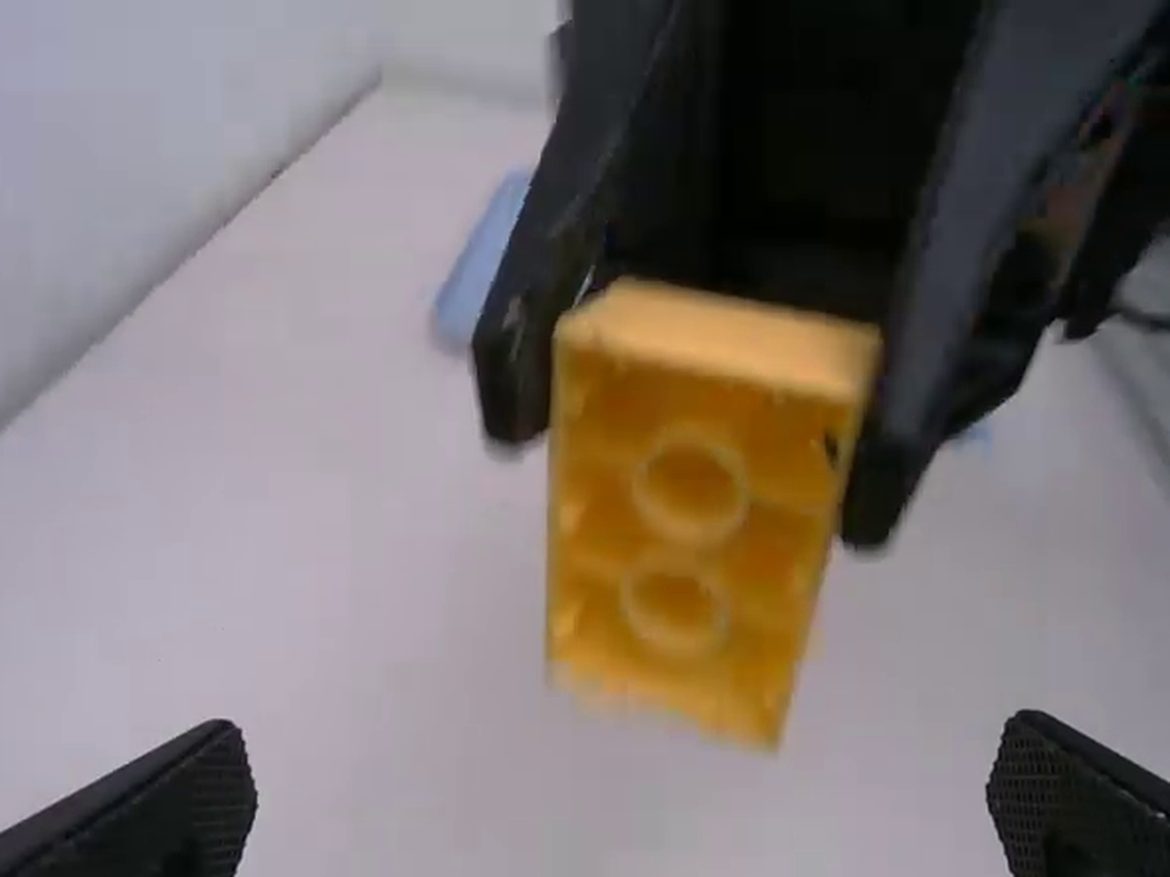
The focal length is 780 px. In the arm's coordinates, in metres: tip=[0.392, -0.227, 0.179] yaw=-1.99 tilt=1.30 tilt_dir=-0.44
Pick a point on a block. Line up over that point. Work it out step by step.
Block: at (689, 517)
Where the gripper would land: (624, 759)
Error right in the picture ≈ 0.003 m
Error up in the picture ≈ 0.005 m
Picture right, in the arm's axes = (cos(yaw), sin(yaw)) = (cos(-1.99), sin(-1.99)) = (-0.407, -0.913)
Picture up, in the arm's axes = (-sin(yaw), cos(yaw)) = (0.913, -0.407)
Move = error right × picture right + error up × picture up = 0.003 × (-0.407, -0.913) + 0.005 × (0.913, -0.407) = (0.003, -0.005) m
New position = tip + move = (0.392, -0.227) + (0.003, -0.005) = (0.395, -0.232) m
Distance to move = √(0.003² + (-0.005)²) = 0.006 m
Already lined up (within 0.02 m)? 0.006 < 0.02, so yes
